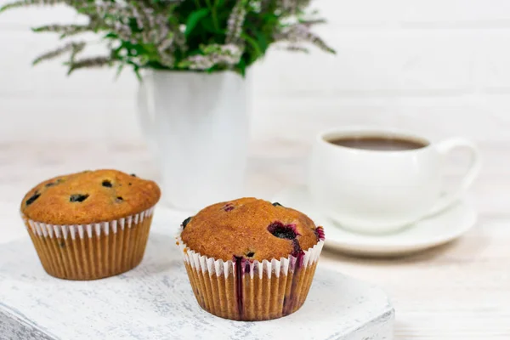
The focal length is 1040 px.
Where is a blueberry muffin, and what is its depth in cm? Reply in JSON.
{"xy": [250, 257], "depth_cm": 55.7}
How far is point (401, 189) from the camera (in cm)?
66.8
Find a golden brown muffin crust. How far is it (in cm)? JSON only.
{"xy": [249, 231], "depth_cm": 56.5}
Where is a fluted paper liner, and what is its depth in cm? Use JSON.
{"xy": [252, 283], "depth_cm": 55.9}
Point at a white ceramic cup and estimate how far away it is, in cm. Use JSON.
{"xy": [383, 179], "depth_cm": 66.4}
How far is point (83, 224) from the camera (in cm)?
60.8
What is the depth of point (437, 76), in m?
1.019
